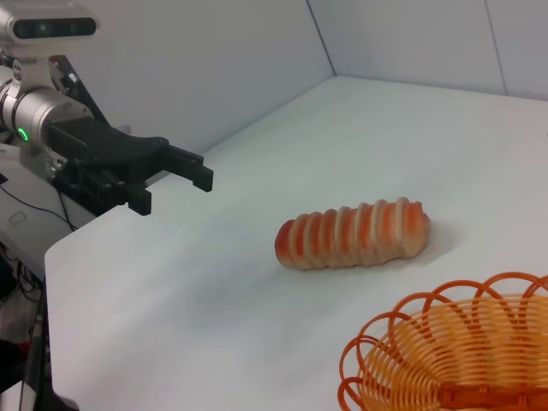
**Work out how far the spot at (x=468, y=327) is from the camera's viewpoint. Tell me briefly.**
It's roughly 333mm from the lens.

**What is the depth value of the spot at (x=51, y=110)? Tell me briefly.**
About 415mm.

**camera to the spot at (x=343, y=102) distance pls
Tell me briefly.**
864mm or so.

**I'm checking: the spot at (x=175, y=65) further than 2000mm from the camera? Answer yes or no.**
no

**Give me the depth of the spot at (x=468, y=108). Tell me briefly.**
The depth is 646mm.

